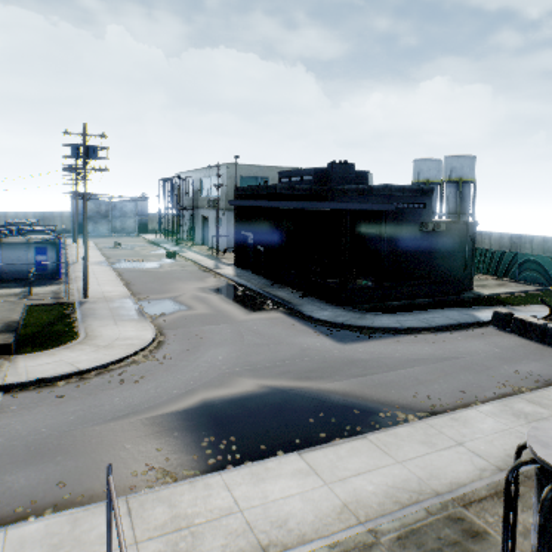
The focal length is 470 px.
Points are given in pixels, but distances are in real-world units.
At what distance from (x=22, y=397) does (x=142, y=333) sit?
647 centimetres

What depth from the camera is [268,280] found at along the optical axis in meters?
35.9

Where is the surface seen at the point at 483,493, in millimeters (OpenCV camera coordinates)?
(4287, 4416, 9731)

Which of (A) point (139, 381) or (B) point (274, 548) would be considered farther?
(A) point (139, 381)

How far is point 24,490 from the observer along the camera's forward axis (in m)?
10.8

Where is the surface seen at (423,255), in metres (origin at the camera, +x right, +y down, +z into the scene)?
(9.83, -1.41, 30.22)

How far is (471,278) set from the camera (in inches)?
1268

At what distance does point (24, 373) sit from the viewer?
665 inches

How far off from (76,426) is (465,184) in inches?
2197

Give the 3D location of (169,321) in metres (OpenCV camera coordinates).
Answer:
(-5.09, 2.15, 24.44)

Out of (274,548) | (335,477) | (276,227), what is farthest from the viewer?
(276,227)

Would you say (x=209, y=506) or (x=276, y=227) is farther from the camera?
(x=276, y=227)

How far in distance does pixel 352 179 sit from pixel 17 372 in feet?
87.0

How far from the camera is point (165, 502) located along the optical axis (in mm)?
9851

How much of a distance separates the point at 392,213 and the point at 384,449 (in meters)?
19.6

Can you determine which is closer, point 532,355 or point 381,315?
point 532,355

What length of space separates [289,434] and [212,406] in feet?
9.37

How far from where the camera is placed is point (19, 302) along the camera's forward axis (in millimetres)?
25425

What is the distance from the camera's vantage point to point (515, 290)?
32.3 metres

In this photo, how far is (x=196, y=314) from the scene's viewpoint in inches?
1023

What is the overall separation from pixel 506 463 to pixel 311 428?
4.90 metres

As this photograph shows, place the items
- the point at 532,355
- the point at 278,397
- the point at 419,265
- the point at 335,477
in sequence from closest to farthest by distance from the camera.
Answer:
the point at 335,477, the point at 278,397, the point at 532,355, the point at 419,265

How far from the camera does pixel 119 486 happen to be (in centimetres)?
1080
